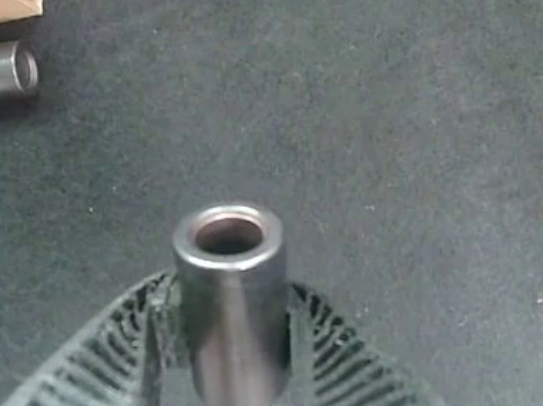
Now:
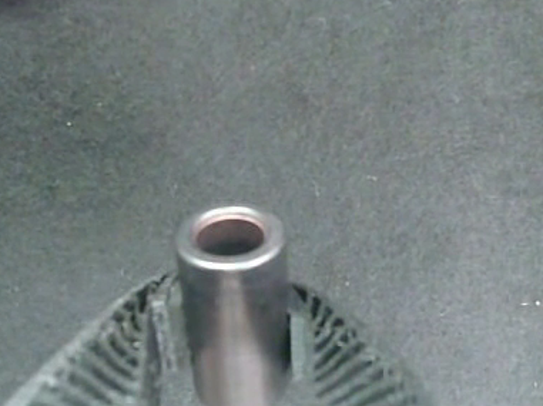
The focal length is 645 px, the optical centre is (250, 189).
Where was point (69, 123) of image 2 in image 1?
[90, 209]
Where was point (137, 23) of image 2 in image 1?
[135, 110]
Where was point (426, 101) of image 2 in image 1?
[406, 128]
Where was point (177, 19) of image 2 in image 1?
[168, 99]
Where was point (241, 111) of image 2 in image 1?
[239, 169]
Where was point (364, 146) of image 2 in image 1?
[356, 179]
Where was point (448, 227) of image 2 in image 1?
[451, 240]
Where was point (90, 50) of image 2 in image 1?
[98, 141]
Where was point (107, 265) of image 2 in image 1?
hidden
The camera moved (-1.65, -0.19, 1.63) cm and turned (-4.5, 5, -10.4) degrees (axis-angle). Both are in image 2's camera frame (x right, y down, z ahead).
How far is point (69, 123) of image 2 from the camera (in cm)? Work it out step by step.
In image 1: (90, 209)
Lens distortion: small
With the camera's turn undone = (90, 209) rotated by (4.5, -5, 10.4) degrees = (32, 123)
Disparity in x = 32 − 69 = -37 px
Pixels from centre = 32 − 250 = -218 px
Depth = (focal length × move right − pixels from centre × move ahead) / disparity = (645 × (-1.65) − (-218) × 1.63) / (-37) = (-1064.25 − (-355.34)) / (-37) = -708.91 / (-37) = 19.2 cm
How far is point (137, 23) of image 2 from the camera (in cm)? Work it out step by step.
In image 1: (135, 110)
Lens distortion: small
With the camera's turn undone = (135, 110) rotated by (4.5, -5, 10.4) degrees = (96, 31)
Disparity in x = 96 − 137 = -41 px
Pixels from centre = 96 − 250 = -154 px
Depth = (focal length × move right − pixels from centre × move ahead) / disparity = (645 × (-1.65) − (-154) × 1.63) / (-41) = (-1064.25 − (-251.02)) / (-41) = -813.23 / (-41) = 19.8 cm
